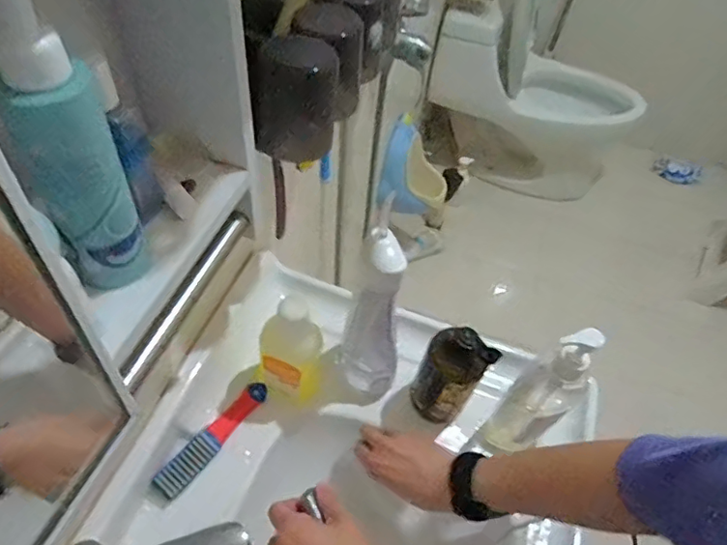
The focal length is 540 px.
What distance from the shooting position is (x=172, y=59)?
14.14 inches

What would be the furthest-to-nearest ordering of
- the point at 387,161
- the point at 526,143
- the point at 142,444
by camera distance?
the point at 526,143 > the point at 387,161 > the point at 142,444

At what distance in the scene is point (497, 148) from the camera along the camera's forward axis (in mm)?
1934

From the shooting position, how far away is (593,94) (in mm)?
2004

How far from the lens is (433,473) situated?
55.7 centimetres

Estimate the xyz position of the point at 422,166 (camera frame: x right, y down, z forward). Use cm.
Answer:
(17.1, -30.5, 157.1)

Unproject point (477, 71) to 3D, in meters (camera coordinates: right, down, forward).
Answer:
(0.368, -0.650, 1.769)

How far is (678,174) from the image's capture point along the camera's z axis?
2.082m

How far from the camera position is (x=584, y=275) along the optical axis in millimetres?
2041

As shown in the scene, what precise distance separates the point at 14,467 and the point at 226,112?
1.056ft

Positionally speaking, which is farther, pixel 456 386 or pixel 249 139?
pixel 456 386

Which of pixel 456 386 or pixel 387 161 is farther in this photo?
pixel 387 161

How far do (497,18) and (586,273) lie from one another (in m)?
0.967

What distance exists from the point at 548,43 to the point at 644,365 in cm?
118.4

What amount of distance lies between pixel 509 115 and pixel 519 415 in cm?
141.9

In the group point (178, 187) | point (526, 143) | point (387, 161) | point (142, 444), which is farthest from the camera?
point (526, 143)

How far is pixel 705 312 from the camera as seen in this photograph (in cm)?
177.5

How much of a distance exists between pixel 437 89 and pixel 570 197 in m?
0.685

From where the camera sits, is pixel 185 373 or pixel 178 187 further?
pixel 185 373

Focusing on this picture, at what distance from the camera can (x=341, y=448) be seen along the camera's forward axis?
632 mm

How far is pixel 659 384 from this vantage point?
1884 millimetres

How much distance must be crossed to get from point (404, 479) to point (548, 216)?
66.34 inches

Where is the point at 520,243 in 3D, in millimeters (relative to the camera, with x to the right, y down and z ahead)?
(579, -109, 2014)
